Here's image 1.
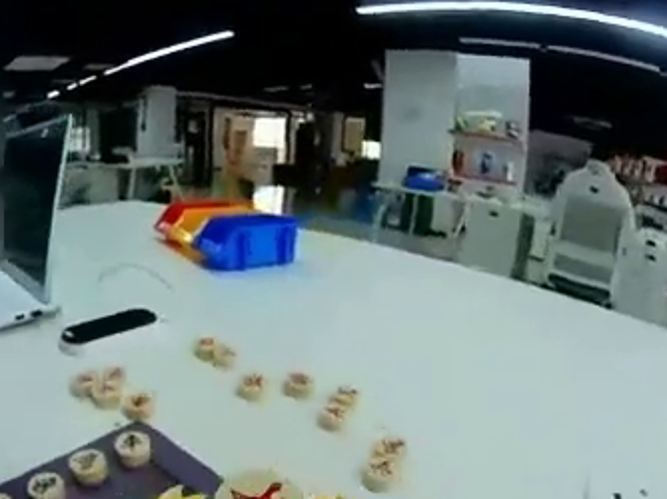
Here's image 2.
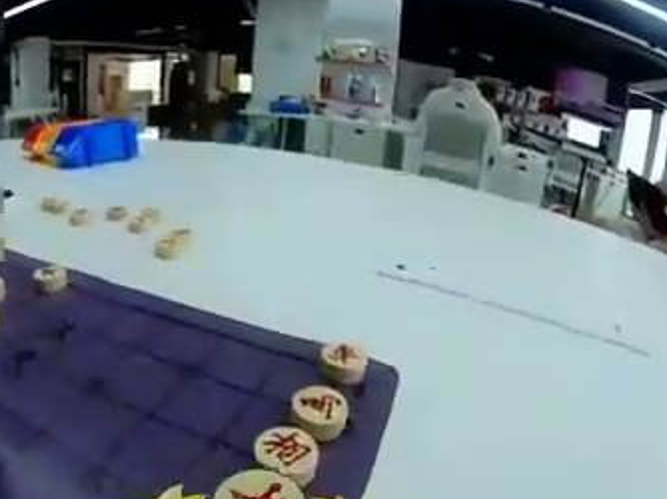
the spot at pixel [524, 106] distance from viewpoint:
483.4 cm
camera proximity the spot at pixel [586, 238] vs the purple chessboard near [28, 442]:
The purple chessboard near [28, 442]
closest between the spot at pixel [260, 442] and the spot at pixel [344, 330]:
The spot at pixel [260, 442]
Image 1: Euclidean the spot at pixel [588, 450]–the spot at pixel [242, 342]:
38.6 cm
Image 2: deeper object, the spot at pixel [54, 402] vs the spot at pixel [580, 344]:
The spot at pixel [580, 344]
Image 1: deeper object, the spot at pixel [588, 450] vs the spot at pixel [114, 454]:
The spot at pixel [588, 450]
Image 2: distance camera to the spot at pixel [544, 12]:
423.3 cm
